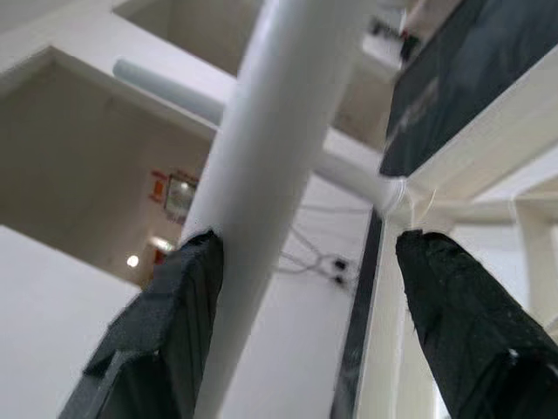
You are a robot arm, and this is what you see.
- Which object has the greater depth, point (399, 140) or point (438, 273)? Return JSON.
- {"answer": "point (399, 140)"}
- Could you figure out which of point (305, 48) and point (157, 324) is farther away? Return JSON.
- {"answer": "point (305, 48)"}
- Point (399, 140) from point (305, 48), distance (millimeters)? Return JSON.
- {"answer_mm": 658}
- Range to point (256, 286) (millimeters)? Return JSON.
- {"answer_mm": 107}
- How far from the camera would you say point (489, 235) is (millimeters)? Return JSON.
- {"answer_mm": 305}
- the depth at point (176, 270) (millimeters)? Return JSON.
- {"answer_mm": 76}
